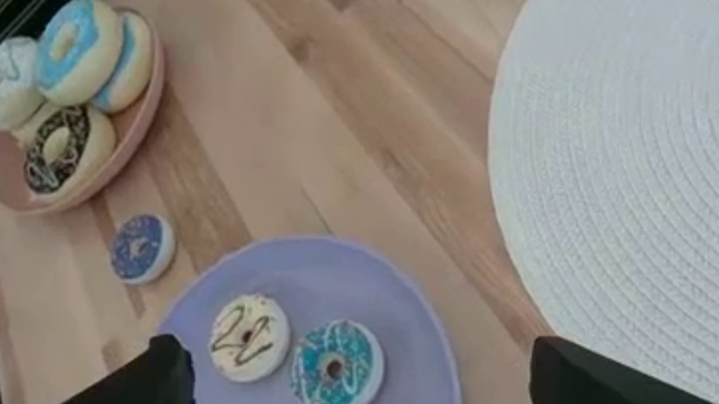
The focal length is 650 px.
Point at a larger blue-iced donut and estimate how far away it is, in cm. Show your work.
Position in the image: (82, 40)
Edges: (54, 99), (103, 2)
Span in the image = √((103 − 54)² + (99 − 2)²) = 109 px
Real span ≈ 8.1 cm
Depth = focal length × real span ÷ span in the image = 650 × 8.1 ÷ 109 = 48.3 cm
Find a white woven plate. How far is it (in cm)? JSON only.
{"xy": [714, 104], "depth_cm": 28.8}
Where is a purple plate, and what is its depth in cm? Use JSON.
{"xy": [325, 275], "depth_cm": 35.2}
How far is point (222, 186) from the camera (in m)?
0.434
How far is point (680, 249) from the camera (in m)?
0.273
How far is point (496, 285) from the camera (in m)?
0.310
